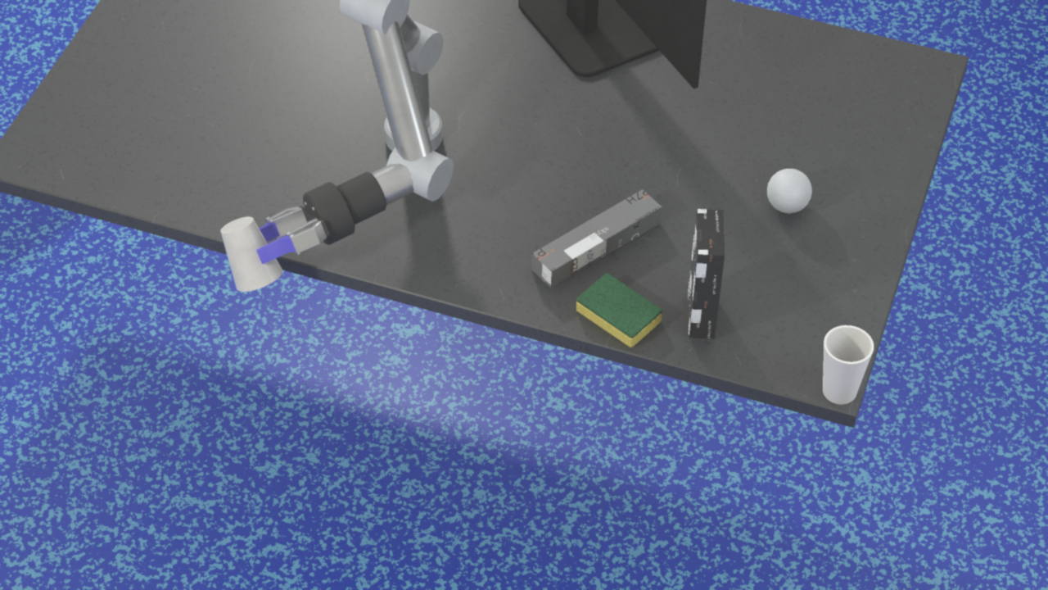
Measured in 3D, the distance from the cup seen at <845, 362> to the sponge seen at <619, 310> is 1 ft.
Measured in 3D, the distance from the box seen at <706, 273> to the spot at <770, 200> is 1 ft.
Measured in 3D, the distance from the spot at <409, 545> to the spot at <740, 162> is 3 ft.
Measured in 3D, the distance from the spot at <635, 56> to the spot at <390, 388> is 3 ft.
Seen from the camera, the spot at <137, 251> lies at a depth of 14 ft.
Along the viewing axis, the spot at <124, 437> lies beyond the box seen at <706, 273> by 3 ft.
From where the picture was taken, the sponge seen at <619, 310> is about 10 ft away.
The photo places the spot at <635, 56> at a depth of 11 ft.
